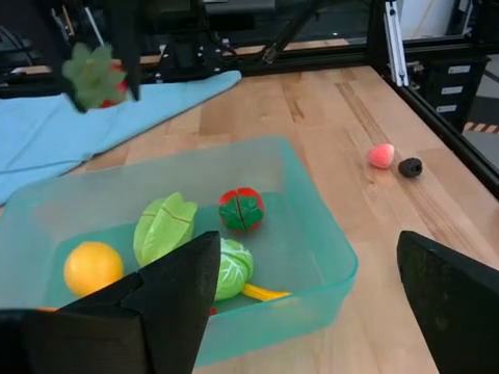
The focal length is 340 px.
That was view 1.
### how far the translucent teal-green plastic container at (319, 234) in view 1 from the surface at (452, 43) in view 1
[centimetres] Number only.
60.9

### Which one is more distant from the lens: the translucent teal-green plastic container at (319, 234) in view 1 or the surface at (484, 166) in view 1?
surface at (484, 166) in view 1

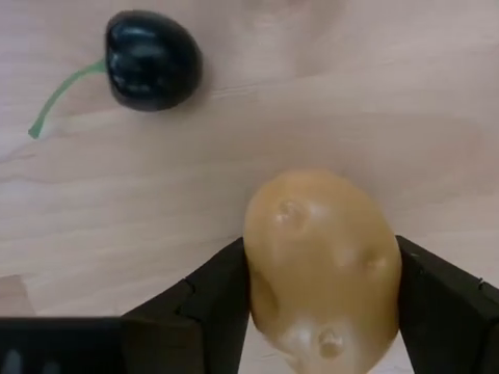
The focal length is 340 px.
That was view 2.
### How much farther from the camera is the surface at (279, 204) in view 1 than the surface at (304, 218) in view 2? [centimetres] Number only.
28.8

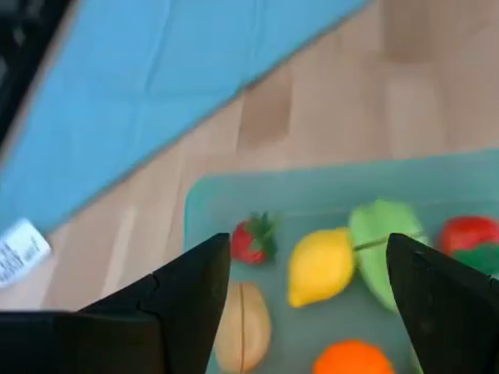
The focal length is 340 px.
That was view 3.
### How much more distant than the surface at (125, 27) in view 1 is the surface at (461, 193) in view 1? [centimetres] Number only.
12.8

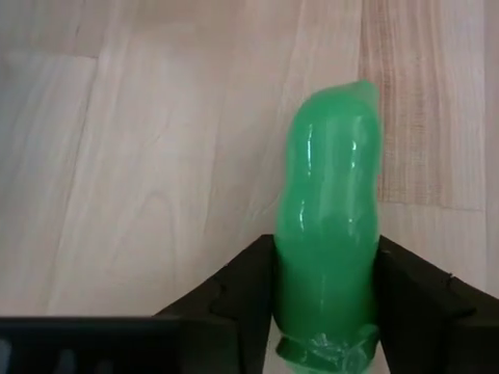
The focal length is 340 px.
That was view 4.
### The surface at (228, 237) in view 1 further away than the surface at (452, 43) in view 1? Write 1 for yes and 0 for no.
0

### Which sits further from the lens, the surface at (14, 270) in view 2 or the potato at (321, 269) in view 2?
surface at (14, 270) in view 2

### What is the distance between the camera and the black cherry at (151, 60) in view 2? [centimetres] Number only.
8.1

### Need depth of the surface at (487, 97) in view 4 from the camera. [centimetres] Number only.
10.7

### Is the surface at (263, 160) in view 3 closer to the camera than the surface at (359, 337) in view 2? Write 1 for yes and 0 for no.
0

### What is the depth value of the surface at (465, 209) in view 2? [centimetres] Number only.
10.0

